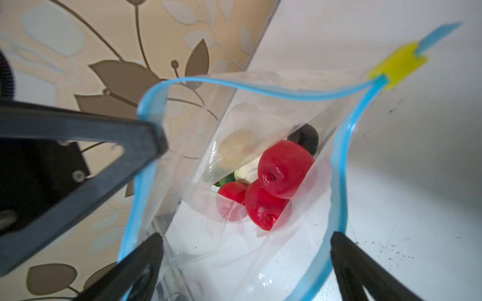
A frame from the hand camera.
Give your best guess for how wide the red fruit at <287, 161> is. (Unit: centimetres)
5.0 cm

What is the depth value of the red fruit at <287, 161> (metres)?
0.176 m

